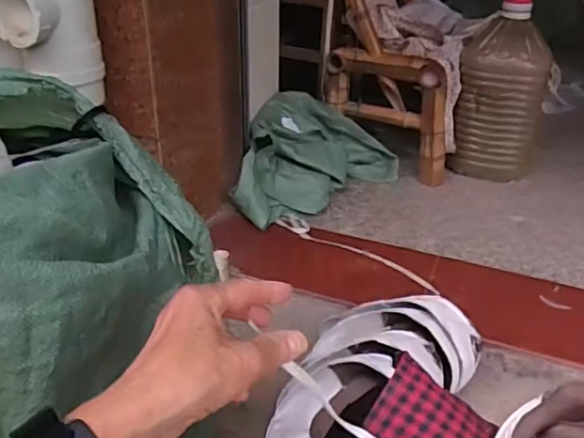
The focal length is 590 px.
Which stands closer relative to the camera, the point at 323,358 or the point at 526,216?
the point at 323,358

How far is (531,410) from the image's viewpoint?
364 mm

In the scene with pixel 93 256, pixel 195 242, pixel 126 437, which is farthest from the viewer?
pixel 195 242

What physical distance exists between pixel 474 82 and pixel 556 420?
109.9 cm

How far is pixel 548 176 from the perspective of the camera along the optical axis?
54.99 inches

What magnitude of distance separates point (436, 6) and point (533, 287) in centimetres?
78.2

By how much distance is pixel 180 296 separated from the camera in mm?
377

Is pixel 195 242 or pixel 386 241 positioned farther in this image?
pixel 386 241

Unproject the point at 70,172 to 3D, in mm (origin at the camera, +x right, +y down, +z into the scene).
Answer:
(-205, -43, 550)

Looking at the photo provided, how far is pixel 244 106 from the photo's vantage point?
1.21m

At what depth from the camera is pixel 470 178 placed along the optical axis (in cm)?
142.3

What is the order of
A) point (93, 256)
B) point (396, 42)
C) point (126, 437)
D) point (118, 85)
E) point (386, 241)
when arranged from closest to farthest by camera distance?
point (126, 437)
point (93, 256)
point (118, 85)
point (386, 241)
point (396, 42)

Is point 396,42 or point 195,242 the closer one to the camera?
point 195,242

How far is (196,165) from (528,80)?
0.74m

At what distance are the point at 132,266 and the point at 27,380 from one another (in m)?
0.12

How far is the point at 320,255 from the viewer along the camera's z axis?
1.15 meters

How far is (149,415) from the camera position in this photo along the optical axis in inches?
12.36

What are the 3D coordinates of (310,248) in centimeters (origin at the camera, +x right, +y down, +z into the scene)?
(3.7, 5.8, 117.0)

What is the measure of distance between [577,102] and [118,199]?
1.68 metres

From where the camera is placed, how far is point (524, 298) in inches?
41.12

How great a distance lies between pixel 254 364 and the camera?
355mm

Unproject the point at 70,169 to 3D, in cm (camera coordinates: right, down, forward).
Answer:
(-20.6, -4.6, 55.2)

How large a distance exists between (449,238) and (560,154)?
0.50 meters
